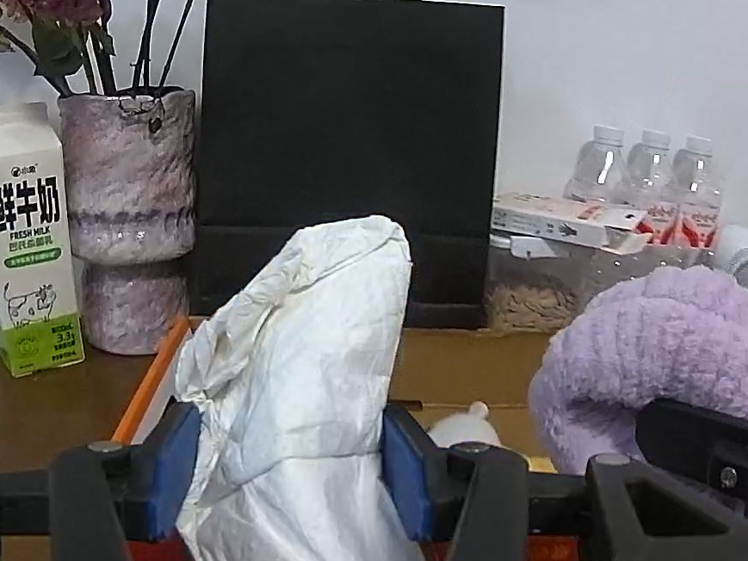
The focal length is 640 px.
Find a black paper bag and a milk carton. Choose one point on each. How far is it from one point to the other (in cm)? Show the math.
Black paper bag: pixel (351, 152), depth ~ 53.1 cm
Milk carton: pixel (24, 238), depth ~ 50.9 cm
Gap across the image ~ 28.4 cm
Depth gap = 53.1 - 50.9 = 2.2 cm
Total distance = sqrt(gap across the image**2 + depth gap**2) = sqrt(28.4**2 + 2.2**2) = 28.5 cm
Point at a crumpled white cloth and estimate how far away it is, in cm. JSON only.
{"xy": [303, 367], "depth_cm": 14.0}
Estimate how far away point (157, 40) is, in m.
0.606
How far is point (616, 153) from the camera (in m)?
0.612
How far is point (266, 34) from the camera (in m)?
0.509
